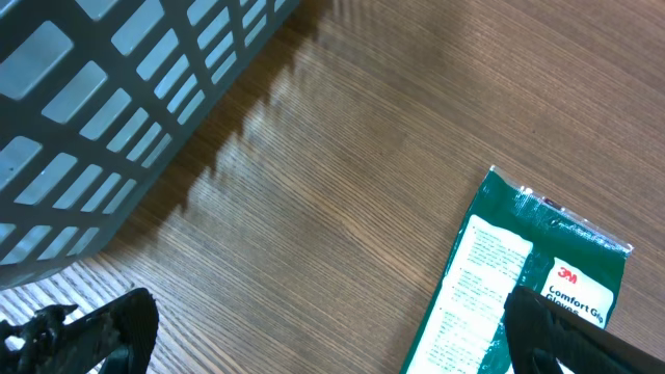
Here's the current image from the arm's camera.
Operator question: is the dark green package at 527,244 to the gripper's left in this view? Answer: nope
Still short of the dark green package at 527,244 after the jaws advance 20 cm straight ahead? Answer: nope
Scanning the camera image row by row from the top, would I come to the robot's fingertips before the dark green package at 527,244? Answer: nope
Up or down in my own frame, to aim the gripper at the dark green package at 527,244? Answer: down
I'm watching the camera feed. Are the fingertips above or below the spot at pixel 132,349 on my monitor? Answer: above
